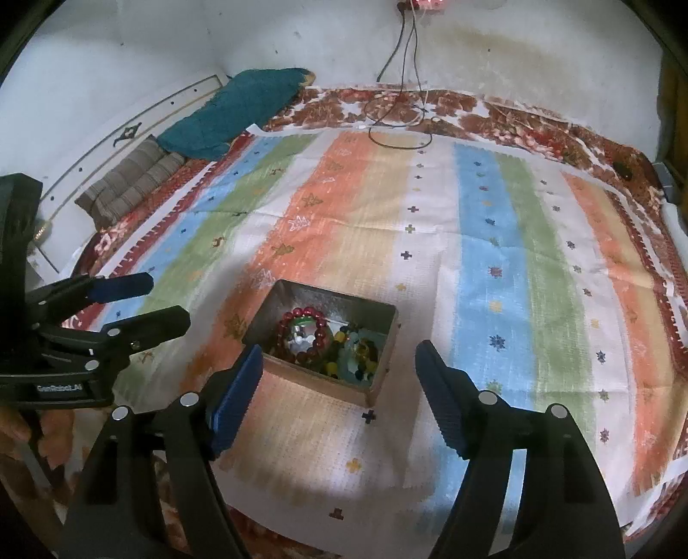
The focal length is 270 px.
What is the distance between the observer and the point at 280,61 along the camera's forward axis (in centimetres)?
84.4

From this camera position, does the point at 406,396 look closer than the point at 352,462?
No

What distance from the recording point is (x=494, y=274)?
34.1 cm

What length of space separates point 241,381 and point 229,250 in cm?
38.4

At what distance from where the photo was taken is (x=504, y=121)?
2.116ft

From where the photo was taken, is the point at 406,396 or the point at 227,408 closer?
the point at 227,408

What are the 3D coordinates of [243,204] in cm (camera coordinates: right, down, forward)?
(-20.8, -16.0, 50.9)

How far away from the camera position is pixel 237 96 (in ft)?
2.458

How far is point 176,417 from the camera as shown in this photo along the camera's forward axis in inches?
2.45

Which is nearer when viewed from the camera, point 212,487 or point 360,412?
point 212,487

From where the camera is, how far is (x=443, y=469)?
0.650 ft

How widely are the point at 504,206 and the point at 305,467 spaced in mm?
527

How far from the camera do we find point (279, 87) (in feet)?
2.686

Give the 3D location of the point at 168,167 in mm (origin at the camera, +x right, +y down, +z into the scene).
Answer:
(-582, -379, 683)

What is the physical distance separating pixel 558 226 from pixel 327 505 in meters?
0.585

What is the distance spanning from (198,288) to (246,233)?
0.132m

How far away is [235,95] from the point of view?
752 millimetres

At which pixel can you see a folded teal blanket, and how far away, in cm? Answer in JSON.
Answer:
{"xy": [241, 112], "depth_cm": 73.9}
